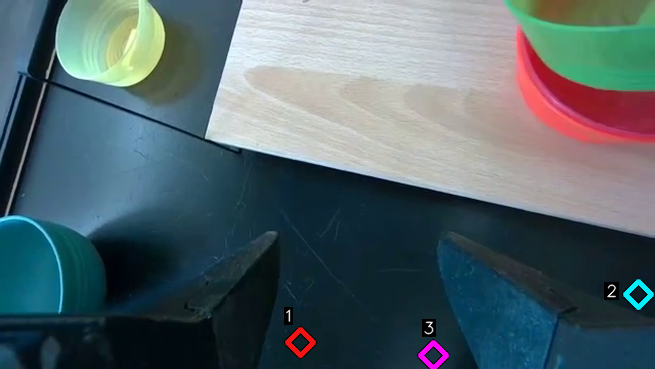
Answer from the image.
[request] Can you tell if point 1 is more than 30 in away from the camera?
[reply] no
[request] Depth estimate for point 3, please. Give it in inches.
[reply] ~10.1 in
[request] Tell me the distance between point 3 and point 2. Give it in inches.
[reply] ~5.6 in
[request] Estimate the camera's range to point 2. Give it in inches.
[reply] ~8.6 in
